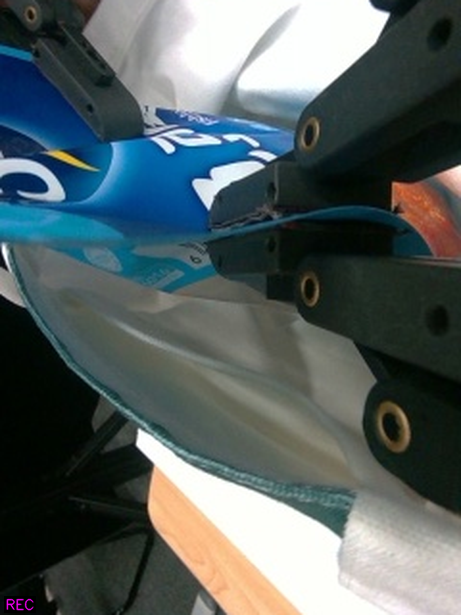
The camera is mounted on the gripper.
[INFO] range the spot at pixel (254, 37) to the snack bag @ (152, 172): 157 millimetres
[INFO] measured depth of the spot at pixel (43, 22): 131 millimetres
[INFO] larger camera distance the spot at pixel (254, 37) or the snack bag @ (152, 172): the spot at pixel (254, 37)
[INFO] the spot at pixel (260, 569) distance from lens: 318 millimetres
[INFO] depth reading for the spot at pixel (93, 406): 1436 millimetres
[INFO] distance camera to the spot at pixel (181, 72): 224 millimetres
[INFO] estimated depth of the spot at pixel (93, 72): 140 millimetres
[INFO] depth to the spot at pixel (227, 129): 141 millimetres
